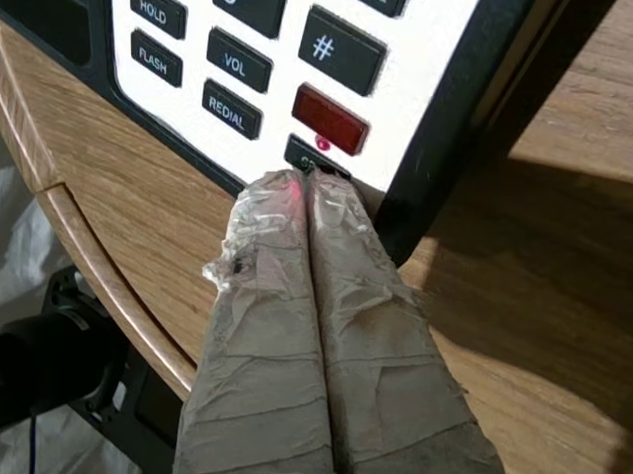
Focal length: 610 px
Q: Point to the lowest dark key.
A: (309,158)
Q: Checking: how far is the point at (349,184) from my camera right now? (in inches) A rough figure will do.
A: 4 inches, roughly.
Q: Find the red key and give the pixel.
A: (330,119)
